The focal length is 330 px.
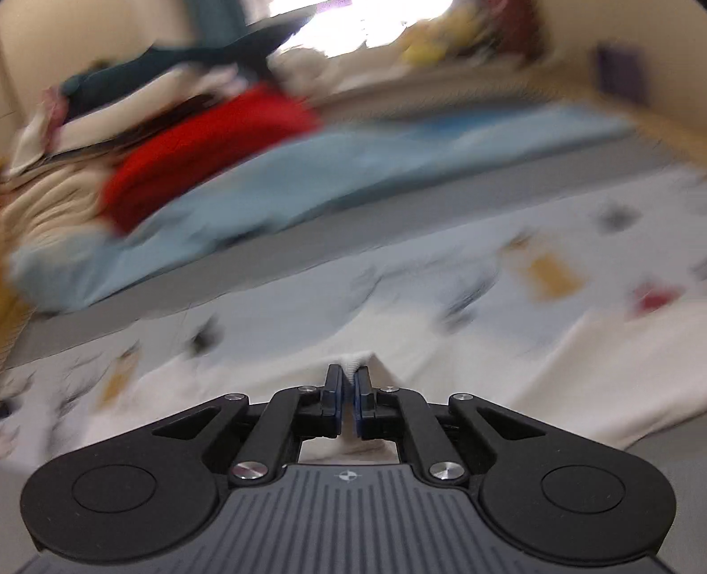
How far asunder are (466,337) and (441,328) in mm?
29

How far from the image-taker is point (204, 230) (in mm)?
642

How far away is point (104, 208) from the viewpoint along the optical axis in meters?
0.720

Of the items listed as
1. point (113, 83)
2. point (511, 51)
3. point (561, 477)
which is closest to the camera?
point (561, 477)

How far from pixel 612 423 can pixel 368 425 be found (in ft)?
0.771

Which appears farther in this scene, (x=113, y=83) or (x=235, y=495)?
(x=113, y=83)

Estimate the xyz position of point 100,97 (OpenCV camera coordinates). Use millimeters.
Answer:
(-750, -574, 660)

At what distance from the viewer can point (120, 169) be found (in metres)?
0.661

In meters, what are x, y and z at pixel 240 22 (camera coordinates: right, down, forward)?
(-0.583, -1.394, 1.272)

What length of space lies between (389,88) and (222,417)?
121.7 cm

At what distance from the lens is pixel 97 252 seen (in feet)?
2.267

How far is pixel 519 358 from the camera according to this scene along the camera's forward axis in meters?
0.271

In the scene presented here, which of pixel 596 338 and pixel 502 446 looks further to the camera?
pixel 596 338

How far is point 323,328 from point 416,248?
0.164m

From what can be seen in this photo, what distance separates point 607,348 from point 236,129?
71.7 centimetres

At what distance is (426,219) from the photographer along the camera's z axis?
18.93 inches

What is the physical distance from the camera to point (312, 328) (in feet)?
1.251

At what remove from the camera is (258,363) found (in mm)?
364

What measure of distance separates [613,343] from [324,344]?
299 millimetres

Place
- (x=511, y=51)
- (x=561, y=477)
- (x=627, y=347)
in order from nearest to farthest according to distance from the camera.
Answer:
(x=561, y=477) → (x=627, y=347) → (x=511, y=51)

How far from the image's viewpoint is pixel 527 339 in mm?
282

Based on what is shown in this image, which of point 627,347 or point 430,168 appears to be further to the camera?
point 430,168

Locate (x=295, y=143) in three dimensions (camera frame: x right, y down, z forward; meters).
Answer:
(-0.111, -0.282, 0.606)
